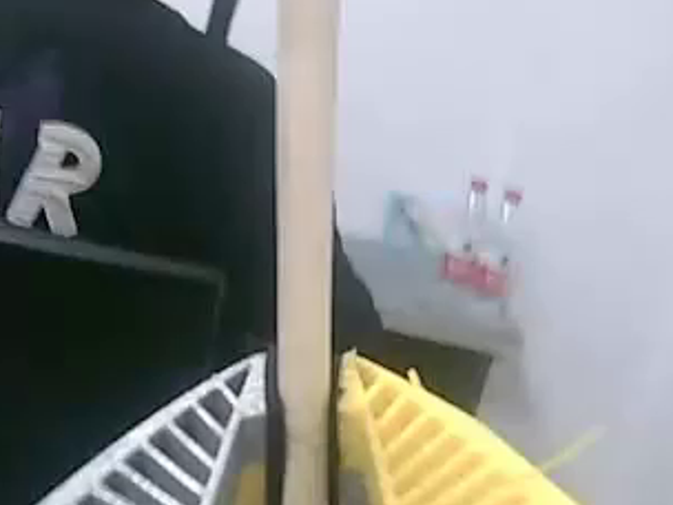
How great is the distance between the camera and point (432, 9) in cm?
270.5

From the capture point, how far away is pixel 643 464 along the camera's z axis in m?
2.321

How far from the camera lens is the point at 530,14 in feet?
8.989

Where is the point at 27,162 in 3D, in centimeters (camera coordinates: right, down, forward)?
(-18.7, -5.5, 62.4)

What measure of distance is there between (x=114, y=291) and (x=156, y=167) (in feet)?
0.319

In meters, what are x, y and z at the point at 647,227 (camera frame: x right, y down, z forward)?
(0.756, -0.061, 2.409)

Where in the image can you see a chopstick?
(311, 29)

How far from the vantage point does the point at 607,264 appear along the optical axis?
2.535 m

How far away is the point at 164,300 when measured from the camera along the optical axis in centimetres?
58.3

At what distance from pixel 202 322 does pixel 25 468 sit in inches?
5.04

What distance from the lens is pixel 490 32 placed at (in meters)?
2.737

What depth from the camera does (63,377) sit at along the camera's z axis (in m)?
0.589

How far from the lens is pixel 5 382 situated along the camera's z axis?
584 mm

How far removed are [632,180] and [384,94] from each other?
0.707m
